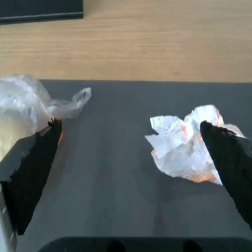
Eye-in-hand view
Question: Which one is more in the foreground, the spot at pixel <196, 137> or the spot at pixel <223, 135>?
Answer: The spot at pixel <223, 135>.

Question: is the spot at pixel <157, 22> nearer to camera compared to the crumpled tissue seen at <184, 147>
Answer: No.

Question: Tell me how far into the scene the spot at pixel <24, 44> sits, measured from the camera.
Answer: Approximately 11.3 in.

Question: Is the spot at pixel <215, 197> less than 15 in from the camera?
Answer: Yes.

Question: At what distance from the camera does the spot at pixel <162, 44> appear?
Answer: Approximately 12.2 in.

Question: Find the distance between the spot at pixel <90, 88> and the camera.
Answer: Approximately 9.0 in.

